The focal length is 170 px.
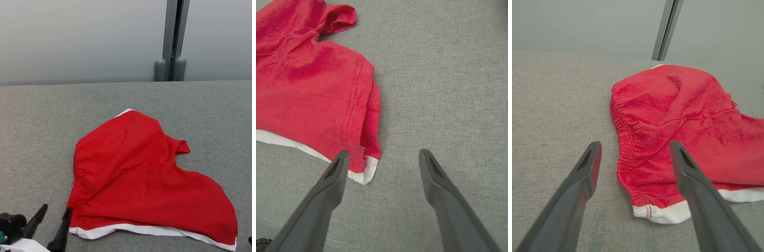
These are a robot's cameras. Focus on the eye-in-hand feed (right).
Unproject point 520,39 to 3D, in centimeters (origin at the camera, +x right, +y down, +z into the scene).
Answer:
(-39.9, -29.4, 56.6)

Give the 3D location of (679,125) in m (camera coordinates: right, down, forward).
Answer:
(0.056, -0.001, 0.230)

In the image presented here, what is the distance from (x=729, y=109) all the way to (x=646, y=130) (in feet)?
0.506

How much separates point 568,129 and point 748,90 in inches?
16.96

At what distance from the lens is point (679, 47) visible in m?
0.738

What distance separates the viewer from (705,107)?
280 mm

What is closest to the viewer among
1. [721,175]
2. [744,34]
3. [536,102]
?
[721,175]

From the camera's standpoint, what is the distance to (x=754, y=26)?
717mm

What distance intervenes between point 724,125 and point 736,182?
0.294ft

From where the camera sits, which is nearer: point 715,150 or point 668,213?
point 668,213

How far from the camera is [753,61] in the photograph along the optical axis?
33.91 inches

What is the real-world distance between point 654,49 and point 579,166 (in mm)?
724

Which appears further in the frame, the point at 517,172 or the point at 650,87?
the point at 650,87

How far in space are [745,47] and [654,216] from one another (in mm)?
922

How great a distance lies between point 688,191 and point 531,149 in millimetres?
190

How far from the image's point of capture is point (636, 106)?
0.790 ft

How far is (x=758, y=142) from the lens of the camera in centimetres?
25.5

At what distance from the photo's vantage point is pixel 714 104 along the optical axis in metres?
0.283

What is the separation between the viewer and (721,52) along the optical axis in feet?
2.598

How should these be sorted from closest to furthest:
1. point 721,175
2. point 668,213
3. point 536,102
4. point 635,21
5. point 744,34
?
1. point 668,213
2. point 721,175
3. point 536,102
4. point 635,21
5. point 744,34

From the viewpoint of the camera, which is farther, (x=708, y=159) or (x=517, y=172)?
(x=708, y=159)

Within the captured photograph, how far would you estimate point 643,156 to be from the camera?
0.660 feet

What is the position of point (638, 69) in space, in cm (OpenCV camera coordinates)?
(0.1, -12.9, 39.0)
